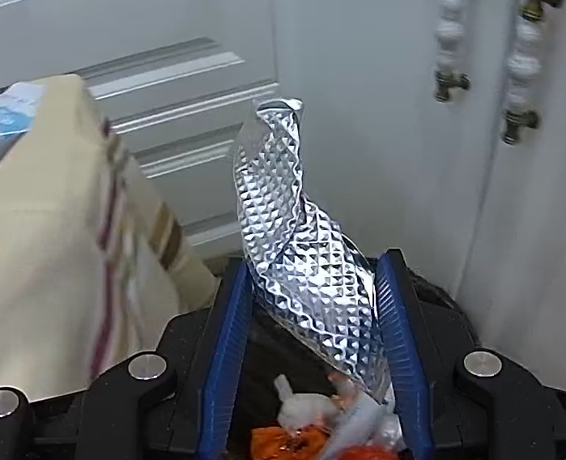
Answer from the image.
<question>Estimate how far the point at (x=280, y=67) lies from the point at (x=532, y=351) in the physical scene. Reply in plain English.</question>
<answer>I'd say 0.523 m.</answer>
<question>Estimate how far the point at (x=170, y=50) lies from the point at (x=325, y=104) in the physical scene. Reply in plain English.</question>
<answer>I'd say 0.229 m.</answer>
<question>Estimate how far the point at (x=202, y=288) lies from the point at (x=398, y=138) in the physical scene. Reply in plain English.</question>
<answer>I'd say 0.309 m.</answer>
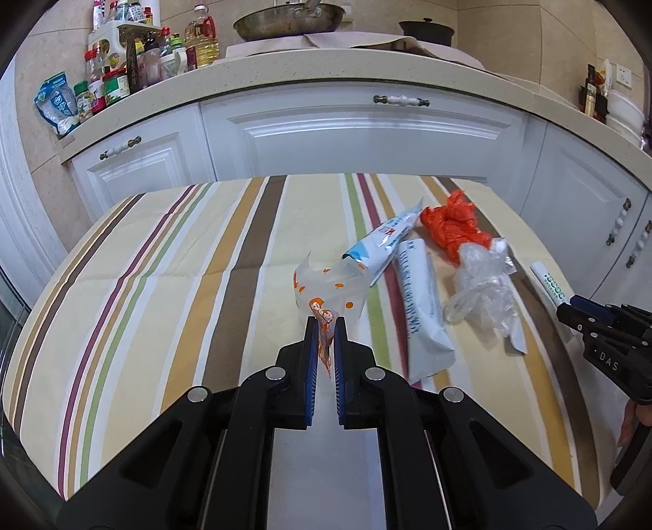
<question>Estimate how far the point at (x=124, y=241) lies from the point at (x=439, y=139) in the physical scene. Reply in plain English.</question>
<answer>I'd say 0.645 m.</answer>
<question>Estimate how far the point at (x=176, y=293) lies from the point at (x=139, y=274) in the physical scene. Reply in plain English.</question>
<answer>I'd say 0.076 m.</answer>
<question>Estimate how far the point at (x=386, y=187) lies from the point at (x=267, y=379) in the physical scene. Reply in plain English.</question>
<answer>I'd say 0.344 m.</answer>
